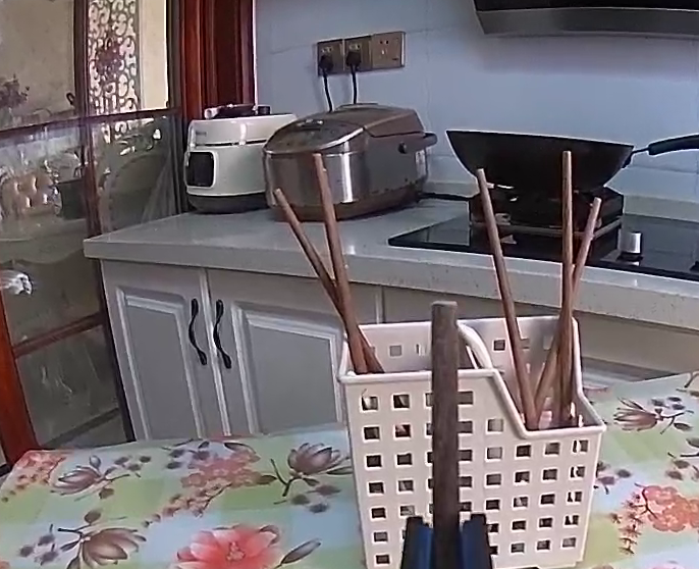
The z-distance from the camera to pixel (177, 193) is 175.5 cm.
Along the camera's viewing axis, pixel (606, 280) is 68.2 cm out.
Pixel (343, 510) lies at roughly 45.2 cm from the camera.
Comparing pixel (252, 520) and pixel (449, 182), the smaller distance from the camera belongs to pixel (252, 520).
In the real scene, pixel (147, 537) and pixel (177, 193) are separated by 143.8 cm, point to point.
